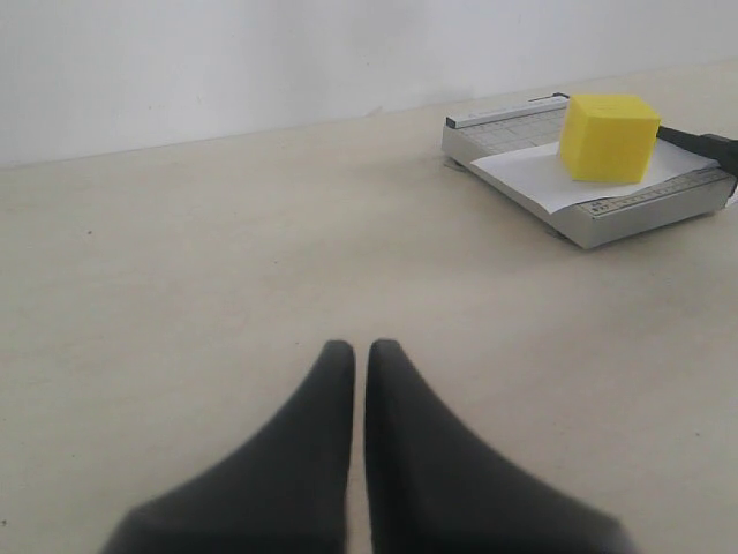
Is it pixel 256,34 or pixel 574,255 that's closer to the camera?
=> Pixel 574,255 is in front.
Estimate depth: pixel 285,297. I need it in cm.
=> Pixel 285,297 sits about 42.1 centimetres away.
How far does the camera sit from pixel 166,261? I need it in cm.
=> The camera is 45.7 centimetres from pixel 166,261.
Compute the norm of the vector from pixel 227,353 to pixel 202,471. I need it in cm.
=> They're about 8.7 centimetres apart.
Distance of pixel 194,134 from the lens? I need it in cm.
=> Roughly 65.2 centimetres.
